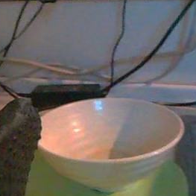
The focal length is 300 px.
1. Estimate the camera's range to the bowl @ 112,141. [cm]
The depth is 38.5 cm.
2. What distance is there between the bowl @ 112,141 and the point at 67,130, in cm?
About 6.1 cm, straight-line.
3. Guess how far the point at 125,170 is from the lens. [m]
It's about 0.271 m away.
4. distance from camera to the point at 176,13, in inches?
19.9 in.
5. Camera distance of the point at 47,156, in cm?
About 28.5 cm from the camera.
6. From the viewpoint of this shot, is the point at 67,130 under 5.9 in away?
No
